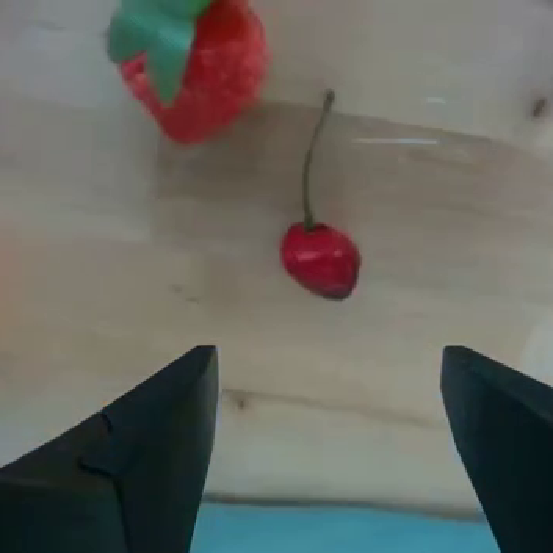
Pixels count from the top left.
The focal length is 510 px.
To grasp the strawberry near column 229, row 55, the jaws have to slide left.
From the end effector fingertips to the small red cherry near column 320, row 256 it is 1.5 inches.
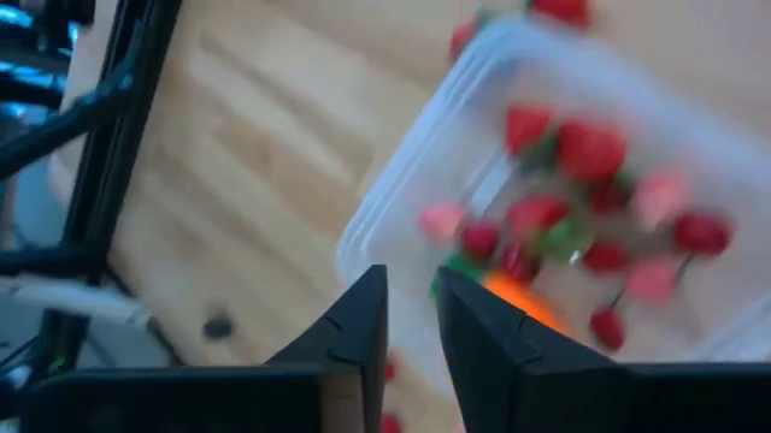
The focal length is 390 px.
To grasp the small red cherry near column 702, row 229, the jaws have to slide right.
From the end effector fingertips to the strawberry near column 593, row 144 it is 6.7 inches.
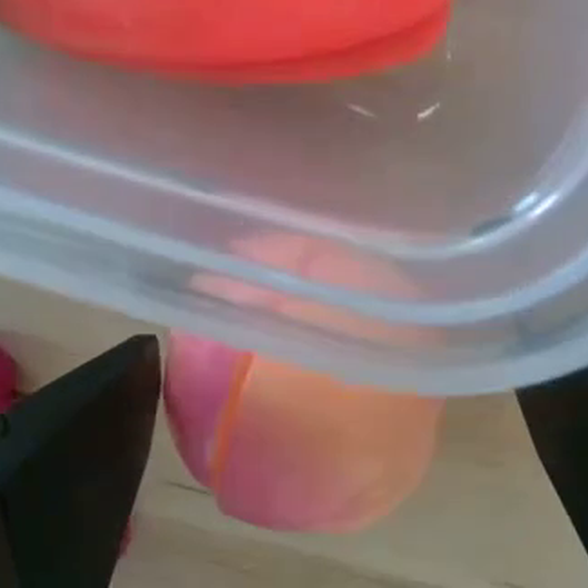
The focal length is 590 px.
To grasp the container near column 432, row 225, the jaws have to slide right.
